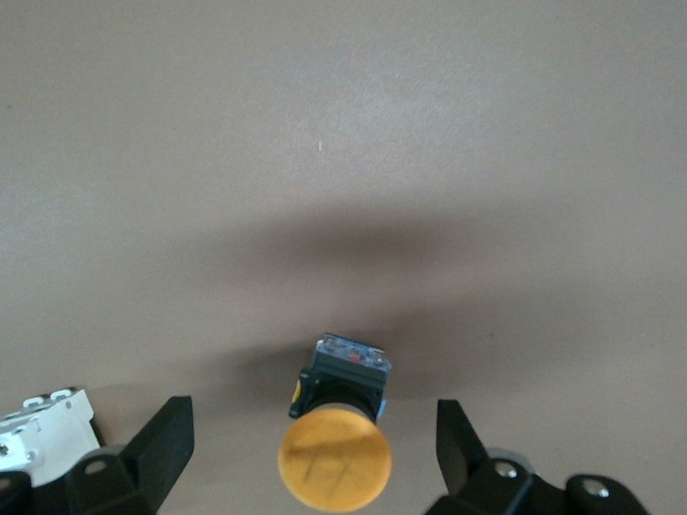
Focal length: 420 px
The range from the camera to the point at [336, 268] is 20.6 cm.
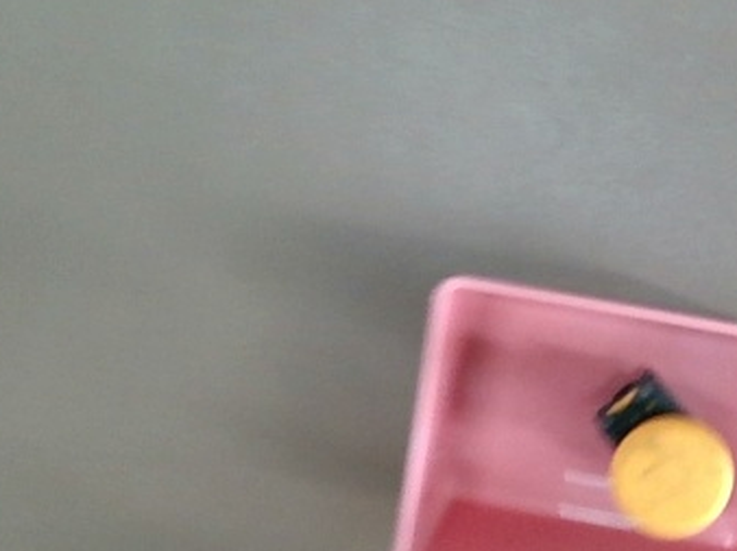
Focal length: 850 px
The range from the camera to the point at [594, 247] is 33.5 cm.
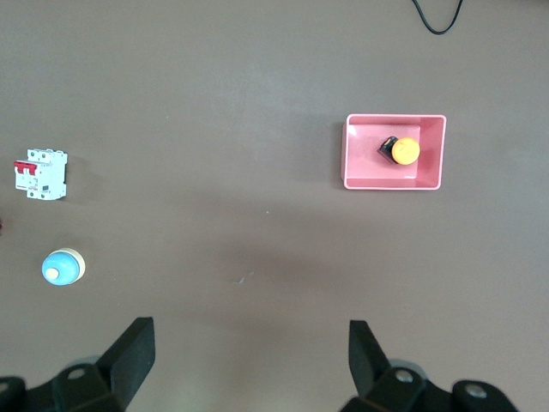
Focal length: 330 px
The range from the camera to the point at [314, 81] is 53.4 cm.
